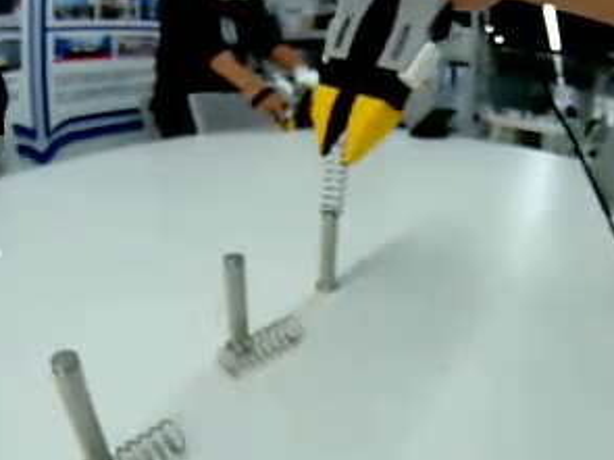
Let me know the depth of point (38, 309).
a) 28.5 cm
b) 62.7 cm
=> a
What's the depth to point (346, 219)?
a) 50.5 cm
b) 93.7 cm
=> a
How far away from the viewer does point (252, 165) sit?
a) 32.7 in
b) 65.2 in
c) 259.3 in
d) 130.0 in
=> a
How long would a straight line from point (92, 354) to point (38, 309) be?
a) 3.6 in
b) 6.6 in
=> a
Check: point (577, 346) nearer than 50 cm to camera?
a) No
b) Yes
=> b
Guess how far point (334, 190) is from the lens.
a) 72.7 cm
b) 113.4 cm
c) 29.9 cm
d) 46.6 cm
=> c
